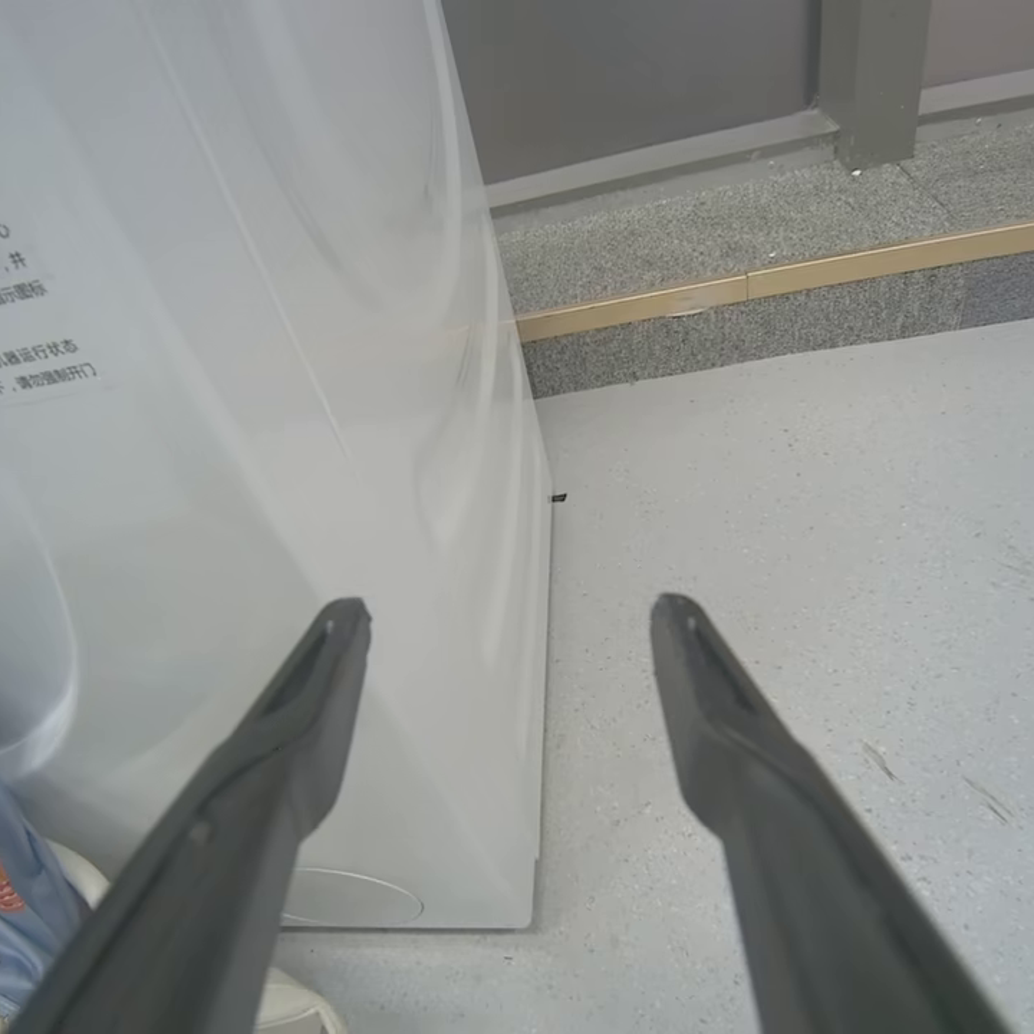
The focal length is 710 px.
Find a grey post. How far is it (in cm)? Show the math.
Location: (881, 55)
Edges: (819, 84), (921, 84)
Size in the image = 921 − 819 = 102 px
True size ≈ 13.2 cm
Distance from the camera = focal length × true size ÷ size in the image = 710 × 13.2 ÷ 102 = 91.9 cm
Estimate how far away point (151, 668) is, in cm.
26.4
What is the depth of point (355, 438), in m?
0.265
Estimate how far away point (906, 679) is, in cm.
54.8
